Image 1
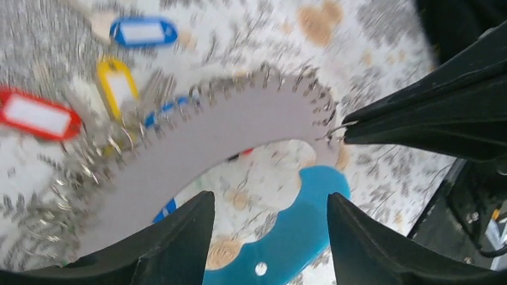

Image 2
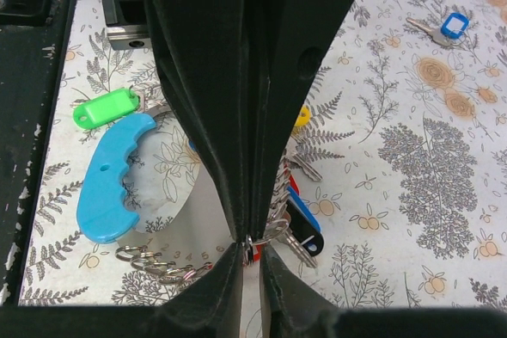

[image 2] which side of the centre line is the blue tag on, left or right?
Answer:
right
